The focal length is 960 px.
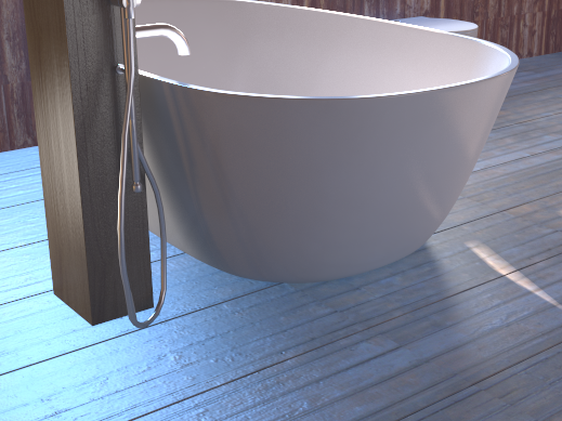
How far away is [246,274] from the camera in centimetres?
289

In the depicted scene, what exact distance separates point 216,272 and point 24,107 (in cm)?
169

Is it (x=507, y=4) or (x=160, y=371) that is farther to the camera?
(x=507, y=4)

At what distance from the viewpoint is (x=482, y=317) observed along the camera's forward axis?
2691mm

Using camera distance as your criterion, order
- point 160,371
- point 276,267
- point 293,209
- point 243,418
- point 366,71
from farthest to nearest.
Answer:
point 366,71, point 276,267, point 293,209, point 160,371, point 243,418

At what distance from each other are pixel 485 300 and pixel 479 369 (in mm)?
411

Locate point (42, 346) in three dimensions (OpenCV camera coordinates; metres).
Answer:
(-0.63, 0.36, 2.59)

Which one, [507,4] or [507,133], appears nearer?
[507,133]

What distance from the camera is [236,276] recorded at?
2.99 metres

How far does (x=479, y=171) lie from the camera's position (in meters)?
3.94

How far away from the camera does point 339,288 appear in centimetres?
289

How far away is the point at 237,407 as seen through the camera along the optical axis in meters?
2.28

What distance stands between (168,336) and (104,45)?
79cm

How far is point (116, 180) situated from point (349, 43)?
1380 millimetres

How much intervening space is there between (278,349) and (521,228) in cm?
119

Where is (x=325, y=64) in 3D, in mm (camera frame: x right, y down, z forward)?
(175, -574, 3759)

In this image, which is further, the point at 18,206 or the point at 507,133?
the point at 507,133

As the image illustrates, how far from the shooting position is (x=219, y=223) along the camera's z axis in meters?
2.77

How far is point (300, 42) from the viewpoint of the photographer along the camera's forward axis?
3847 millimetres

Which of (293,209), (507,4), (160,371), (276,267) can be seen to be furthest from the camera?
(507,4)

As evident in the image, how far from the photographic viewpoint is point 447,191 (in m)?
2.85

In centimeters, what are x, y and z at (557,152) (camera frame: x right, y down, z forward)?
(122, -26, 418)

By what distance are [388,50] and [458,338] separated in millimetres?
1322
